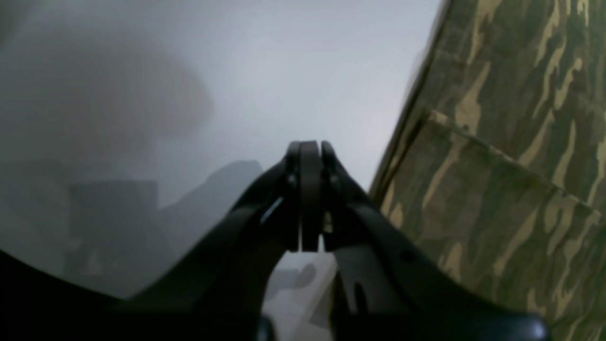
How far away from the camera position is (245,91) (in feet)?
0.551

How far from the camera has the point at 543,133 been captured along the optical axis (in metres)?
0.185

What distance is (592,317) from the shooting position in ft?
0.631

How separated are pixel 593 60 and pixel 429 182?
159mm

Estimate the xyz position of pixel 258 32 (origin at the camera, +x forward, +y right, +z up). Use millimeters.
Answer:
(168, -33, 92)

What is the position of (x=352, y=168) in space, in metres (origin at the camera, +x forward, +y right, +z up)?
(0.174, 0.030, 0.003)

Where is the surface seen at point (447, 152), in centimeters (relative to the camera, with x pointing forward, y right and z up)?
(17.9, 9.7, 1.5)

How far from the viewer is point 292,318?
17.2 centimetres

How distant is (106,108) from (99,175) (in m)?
0.043

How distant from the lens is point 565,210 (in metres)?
0.189

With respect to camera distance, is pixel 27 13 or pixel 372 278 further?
pixel 27 13

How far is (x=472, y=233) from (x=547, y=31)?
0.517 feet

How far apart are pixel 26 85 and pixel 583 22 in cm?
39.0

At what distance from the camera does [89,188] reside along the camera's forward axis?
163 millimetres

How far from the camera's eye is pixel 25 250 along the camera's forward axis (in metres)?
0.160

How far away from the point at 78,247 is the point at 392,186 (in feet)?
0.682

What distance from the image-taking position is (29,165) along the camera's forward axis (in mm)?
160

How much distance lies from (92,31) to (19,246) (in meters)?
0.146

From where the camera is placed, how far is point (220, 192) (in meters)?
0.168
